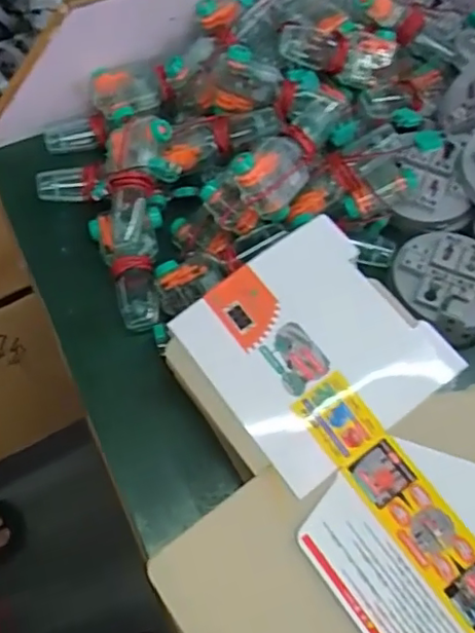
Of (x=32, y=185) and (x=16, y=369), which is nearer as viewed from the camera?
(x=32, y=185)

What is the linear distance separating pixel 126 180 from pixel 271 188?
130 mm

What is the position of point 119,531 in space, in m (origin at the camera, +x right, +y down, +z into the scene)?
(-0.220, 0.402, 1.161)

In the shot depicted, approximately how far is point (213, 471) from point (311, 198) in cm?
25.3

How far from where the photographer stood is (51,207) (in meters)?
0.59

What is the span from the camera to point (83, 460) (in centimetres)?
121.2

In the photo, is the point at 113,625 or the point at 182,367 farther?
the point at 113,625

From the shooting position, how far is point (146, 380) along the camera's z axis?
0.55 m

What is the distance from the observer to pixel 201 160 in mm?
571

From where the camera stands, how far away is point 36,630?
110.3cm

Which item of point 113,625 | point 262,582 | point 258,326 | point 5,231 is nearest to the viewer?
point 262,582

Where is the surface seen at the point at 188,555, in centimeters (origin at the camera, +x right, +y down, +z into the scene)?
(-3.4, 16.6, 43.4)

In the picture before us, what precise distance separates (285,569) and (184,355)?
17.4 cm

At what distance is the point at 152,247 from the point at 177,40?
8.59 inches

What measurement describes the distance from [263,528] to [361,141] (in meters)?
0.34

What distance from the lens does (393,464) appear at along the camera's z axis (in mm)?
448

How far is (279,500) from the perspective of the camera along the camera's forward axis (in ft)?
1.46

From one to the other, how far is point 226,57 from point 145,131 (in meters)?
0.10

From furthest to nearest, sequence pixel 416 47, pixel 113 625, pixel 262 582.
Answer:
pixel 113 625
pixel 416 47
pixel 262 582

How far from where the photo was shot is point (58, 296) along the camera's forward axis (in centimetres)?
56.7

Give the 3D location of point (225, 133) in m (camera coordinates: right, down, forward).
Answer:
(-0.011, -0.171, 0.563)

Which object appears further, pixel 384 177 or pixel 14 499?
pixel 14 499

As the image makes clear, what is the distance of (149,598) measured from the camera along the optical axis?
1.12 m
